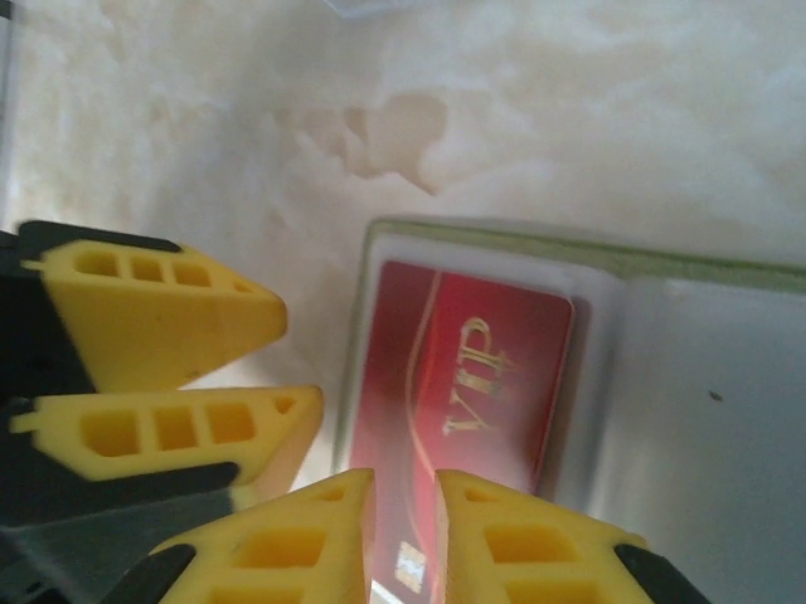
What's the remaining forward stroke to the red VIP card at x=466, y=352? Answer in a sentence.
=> In the gripper's forward direction, the gap from the tips to the red VIP card at x=466, y=352 measures 4 centimeters.
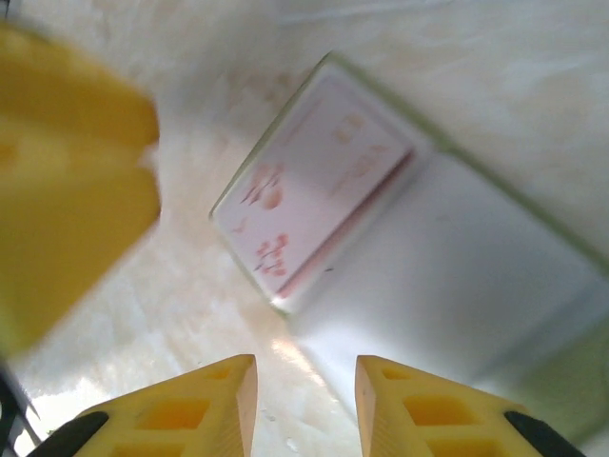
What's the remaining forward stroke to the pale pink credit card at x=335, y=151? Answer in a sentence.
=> In the gripper's forward direction, the gap from the tips to the pale pink credit card at x=335, y=151 measures 10 centimeters.
